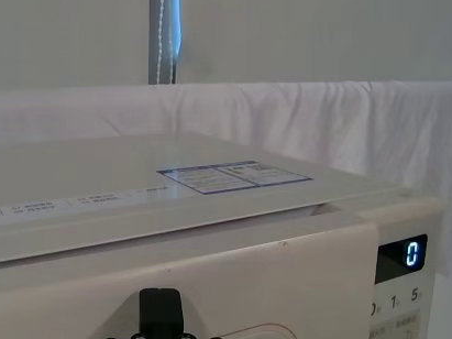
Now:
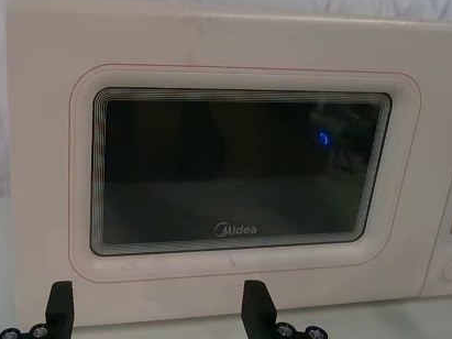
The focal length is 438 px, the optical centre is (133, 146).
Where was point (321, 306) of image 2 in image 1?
out of view
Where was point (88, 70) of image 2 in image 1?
out of view
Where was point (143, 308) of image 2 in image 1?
out of view
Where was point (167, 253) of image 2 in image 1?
out of view
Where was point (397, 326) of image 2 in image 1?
out of view
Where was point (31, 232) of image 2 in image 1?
out of view
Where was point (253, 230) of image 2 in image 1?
out of view
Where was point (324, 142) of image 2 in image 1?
out of view
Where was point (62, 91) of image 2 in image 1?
out of view
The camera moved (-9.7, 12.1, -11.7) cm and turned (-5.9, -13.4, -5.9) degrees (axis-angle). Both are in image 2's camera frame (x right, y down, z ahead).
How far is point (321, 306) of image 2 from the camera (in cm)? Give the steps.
Match in image 1: out of view, so can't triangulate
Estimated depth ≈ 38.4 cm
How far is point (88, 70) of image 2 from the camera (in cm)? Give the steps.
Match in image 1: out of view, so can't triangulate
Estimated depth ≈ 27.1 cm
